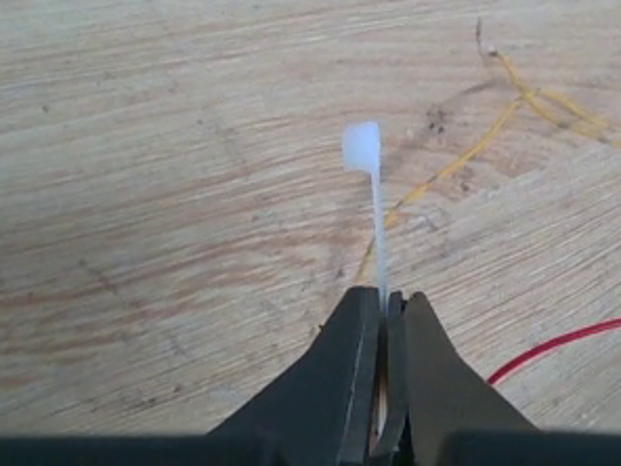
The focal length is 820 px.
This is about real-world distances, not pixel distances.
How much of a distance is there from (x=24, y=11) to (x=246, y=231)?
75mm

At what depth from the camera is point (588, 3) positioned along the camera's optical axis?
31.1 centimetres

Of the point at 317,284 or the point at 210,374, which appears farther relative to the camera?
the point at 317,284

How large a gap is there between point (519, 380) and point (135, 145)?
124 mm

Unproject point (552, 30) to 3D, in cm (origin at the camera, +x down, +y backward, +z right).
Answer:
(-7.5, -29.5, 8.9)

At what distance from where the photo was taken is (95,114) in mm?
202

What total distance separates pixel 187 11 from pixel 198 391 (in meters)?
0.102

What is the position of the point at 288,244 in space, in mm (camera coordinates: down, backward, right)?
(3, -214, -5)

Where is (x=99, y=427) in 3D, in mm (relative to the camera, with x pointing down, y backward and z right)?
(41, -178, -44)

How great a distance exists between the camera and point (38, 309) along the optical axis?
0.593ft

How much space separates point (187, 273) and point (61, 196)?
3.4 cm

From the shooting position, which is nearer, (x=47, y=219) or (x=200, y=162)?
(x=47, y=219)

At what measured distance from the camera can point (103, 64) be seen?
208 mm

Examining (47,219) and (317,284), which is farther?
(317,284)

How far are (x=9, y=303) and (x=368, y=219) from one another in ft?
0.312

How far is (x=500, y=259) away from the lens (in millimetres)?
245

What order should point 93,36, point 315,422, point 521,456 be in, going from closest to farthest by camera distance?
1. point 521,456
2. point 315,422
3. point 93,36

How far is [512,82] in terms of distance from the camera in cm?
27.5

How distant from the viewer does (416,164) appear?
0.242m

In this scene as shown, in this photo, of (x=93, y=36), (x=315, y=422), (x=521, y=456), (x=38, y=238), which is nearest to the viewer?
(x=521, y=456)

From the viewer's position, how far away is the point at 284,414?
88 mm

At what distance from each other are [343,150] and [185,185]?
47 mm

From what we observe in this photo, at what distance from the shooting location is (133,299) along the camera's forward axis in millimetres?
191
